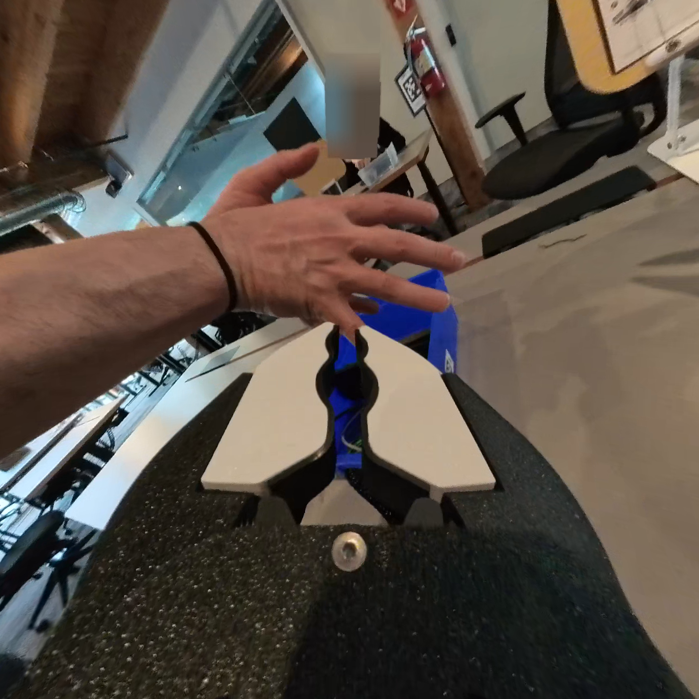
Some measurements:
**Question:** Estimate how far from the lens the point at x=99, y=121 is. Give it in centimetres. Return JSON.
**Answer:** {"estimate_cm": 406.9}

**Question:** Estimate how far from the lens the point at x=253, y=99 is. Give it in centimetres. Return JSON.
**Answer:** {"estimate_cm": 367.5}

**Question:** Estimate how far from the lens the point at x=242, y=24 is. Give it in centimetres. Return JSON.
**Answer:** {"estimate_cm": 304.3}

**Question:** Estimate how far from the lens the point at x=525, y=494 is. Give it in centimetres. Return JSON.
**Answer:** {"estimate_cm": 6.1}

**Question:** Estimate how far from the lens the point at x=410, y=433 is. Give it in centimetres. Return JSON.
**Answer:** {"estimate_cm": 7.4}

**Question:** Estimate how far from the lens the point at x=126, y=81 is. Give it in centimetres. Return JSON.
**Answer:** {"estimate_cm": 361.7}

